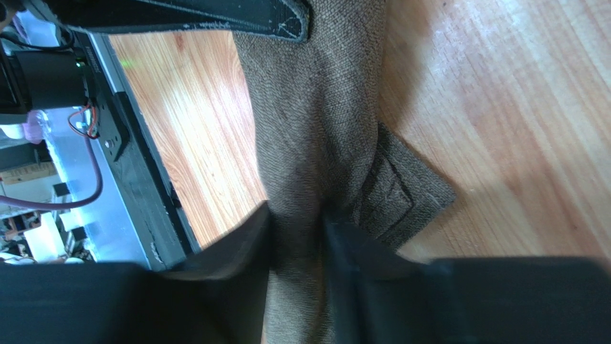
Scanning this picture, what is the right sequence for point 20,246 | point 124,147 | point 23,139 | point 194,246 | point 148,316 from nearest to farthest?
1. point 148,316
2. point 194,246
3. point 124,147
4. point 23,139
5. point 20,246

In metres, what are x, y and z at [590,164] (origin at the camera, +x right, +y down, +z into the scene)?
(0.082, -0.002, 0.086)

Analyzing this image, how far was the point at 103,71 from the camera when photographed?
13.41 inches

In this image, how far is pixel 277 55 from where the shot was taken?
0.371 ft

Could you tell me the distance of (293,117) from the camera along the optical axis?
0.114 metres

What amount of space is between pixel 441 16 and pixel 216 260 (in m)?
0.104

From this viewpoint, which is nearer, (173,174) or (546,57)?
(546,57)

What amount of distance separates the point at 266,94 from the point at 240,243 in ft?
0.187

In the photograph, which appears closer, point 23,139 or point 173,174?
point 173,174

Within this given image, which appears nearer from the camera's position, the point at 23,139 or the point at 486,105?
the point at 486,105

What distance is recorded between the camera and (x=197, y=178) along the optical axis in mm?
256

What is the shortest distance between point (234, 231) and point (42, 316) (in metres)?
0.071

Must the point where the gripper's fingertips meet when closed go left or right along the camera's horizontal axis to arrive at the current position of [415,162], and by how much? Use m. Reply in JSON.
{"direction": "right", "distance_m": 0.044}

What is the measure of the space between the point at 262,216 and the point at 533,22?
0.105 meters

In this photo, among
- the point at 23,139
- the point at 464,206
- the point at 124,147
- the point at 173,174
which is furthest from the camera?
the point at 23,139

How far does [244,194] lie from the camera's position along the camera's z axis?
0.214m

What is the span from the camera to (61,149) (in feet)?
2.107

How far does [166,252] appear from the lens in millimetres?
349

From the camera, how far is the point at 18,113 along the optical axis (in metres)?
0.308

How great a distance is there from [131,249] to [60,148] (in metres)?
0.362

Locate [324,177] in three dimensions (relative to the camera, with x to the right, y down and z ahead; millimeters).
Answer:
(9, 3, 125)

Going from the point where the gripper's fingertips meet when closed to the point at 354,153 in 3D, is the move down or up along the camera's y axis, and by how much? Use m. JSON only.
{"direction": "up", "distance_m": 0.024}

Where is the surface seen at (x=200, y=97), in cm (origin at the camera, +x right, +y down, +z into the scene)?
(-7.3, -5.3, 22.0)

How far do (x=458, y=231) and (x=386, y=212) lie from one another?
1.11 inches

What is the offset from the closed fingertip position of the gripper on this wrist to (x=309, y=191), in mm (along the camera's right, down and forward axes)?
(3, -9, -29)

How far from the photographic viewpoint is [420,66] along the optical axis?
0.111 m

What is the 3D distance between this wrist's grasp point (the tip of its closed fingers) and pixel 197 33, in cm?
13.7
